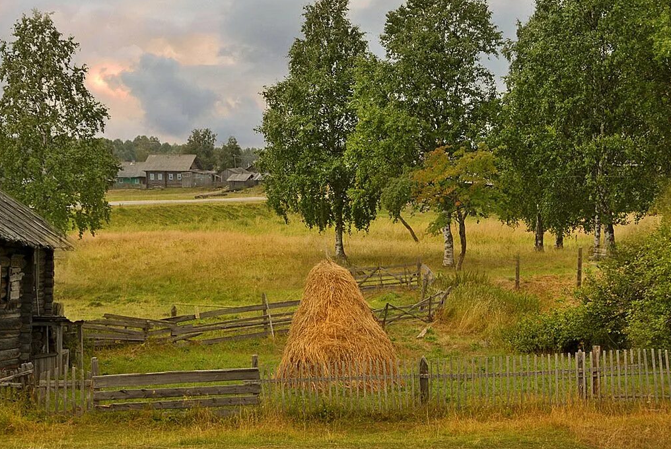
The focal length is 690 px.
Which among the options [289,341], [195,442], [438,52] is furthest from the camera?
[438,52]

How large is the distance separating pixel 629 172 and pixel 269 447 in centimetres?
2379

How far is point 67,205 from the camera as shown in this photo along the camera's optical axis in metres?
34.5

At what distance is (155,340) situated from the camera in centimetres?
2502

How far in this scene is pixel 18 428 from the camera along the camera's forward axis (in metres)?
14.3

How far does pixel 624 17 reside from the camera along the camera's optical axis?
30336 mm

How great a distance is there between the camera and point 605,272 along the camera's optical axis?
20800 mm

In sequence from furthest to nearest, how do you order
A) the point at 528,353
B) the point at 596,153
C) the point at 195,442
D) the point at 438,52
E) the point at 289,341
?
the point at 438,52, the point at 596,153, the point at 528,353, the point at 289,341, the point at 195,442

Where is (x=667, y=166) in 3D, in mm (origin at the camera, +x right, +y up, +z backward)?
(14634, 2548, -30405)

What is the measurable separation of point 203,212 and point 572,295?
5144cm

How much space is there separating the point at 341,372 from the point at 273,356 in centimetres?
776

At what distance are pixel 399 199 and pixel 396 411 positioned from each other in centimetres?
2155

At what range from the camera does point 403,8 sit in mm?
39883

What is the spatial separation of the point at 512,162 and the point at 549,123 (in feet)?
10.9

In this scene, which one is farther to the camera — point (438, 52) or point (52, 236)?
point (438, 52)

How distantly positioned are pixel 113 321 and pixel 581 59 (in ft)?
75.4

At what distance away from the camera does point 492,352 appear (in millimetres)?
21656

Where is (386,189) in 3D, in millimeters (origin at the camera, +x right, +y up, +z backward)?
(2667, 1806, -36113)

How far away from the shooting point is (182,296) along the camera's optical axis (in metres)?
35.2

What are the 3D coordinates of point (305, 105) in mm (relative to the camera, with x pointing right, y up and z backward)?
(-1759, 6951, -40712)

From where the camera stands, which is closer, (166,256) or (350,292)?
(350,292)

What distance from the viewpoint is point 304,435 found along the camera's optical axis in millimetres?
13782

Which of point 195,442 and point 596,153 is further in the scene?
point 596,153
